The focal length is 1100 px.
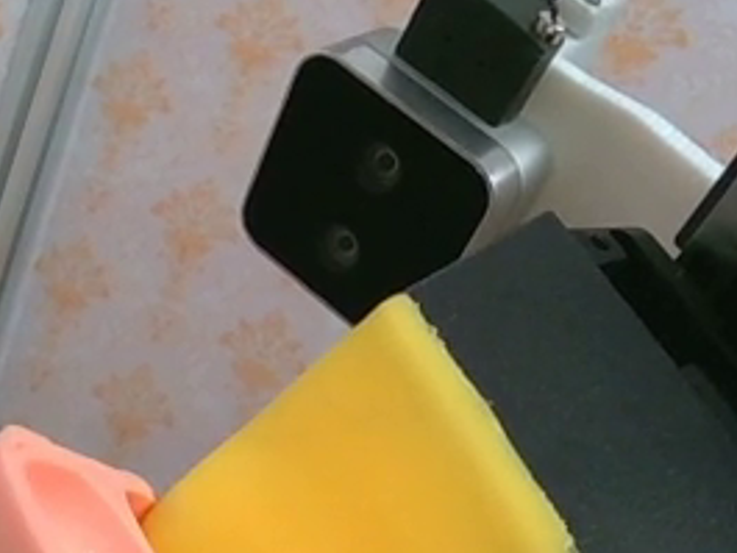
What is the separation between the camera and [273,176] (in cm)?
19.7

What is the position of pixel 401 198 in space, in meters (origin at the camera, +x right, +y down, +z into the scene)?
(0.005, -0.013, 0.185)

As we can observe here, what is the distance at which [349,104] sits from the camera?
18.5cm

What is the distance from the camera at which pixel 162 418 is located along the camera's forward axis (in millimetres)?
681

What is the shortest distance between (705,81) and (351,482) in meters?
0.554

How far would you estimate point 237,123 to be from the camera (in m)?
0.683

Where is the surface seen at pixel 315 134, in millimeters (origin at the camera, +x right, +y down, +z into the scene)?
(-9, -24, 190)

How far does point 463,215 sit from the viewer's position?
180mm

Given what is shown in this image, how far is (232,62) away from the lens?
0.689 m

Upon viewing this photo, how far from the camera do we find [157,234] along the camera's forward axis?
693mm

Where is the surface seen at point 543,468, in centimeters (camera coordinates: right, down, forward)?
(1.6, 1.8, 10.1)

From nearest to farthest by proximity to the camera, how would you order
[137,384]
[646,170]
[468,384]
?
[468,384]
[646,170]
[137,384]

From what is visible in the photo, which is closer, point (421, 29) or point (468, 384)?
point (468, 384)

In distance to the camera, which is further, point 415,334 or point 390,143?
point 390,143

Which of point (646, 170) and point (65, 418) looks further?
point (65, 418)

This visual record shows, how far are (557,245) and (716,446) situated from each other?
3.0cm

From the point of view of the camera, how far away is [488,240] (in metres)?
0.182

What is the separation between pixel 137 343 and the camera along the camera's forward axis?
27.18 inches

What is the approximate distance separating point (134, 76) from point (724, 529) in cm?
64.7

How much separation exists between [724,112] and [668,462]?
0.532 metres

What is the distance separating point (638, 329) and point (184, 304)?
0.579 metres

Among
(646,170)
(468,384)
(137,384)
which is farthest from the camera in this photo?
(137,384)
